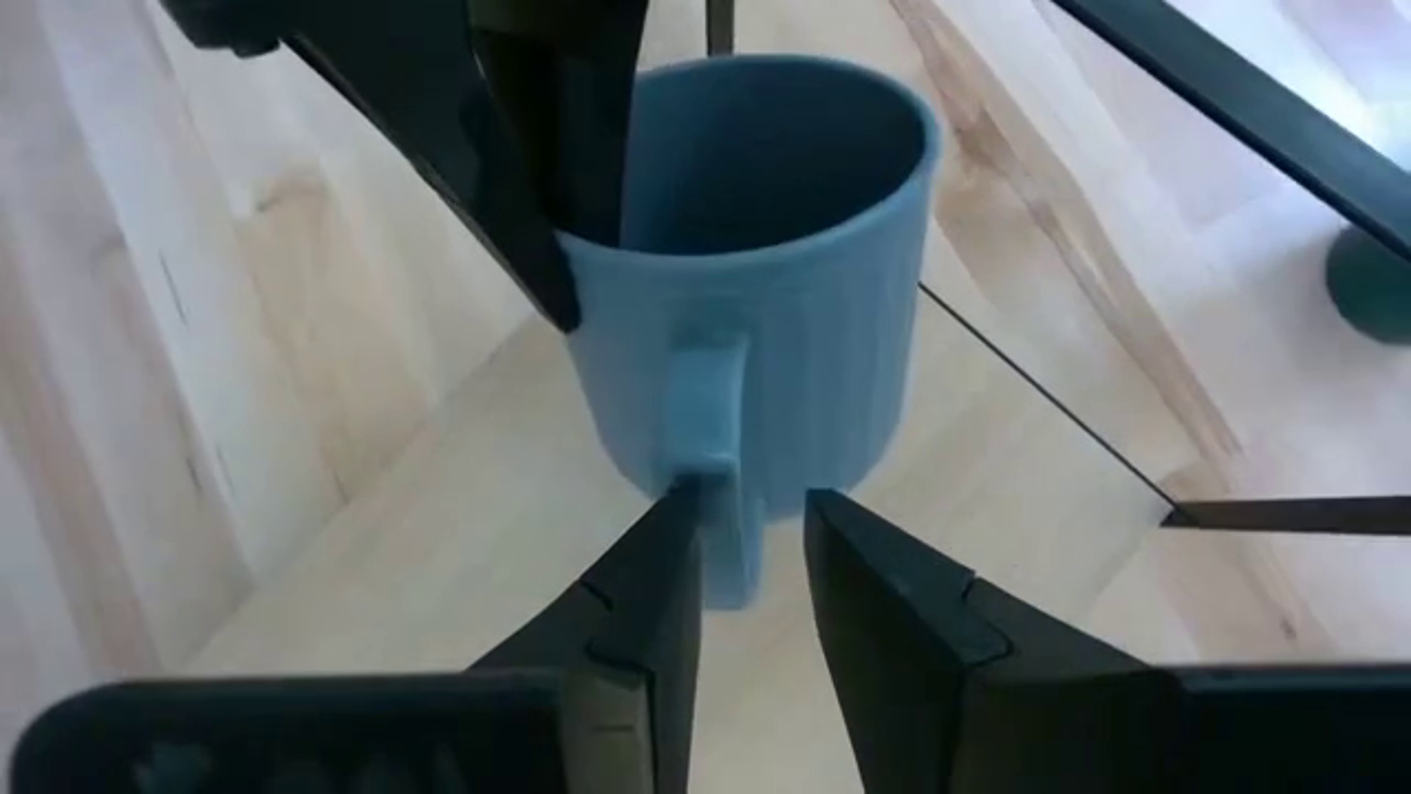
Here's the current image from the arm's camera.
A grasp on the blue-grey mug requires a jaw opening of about 7 cm.
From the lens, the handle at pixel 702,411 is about 11 cm away.
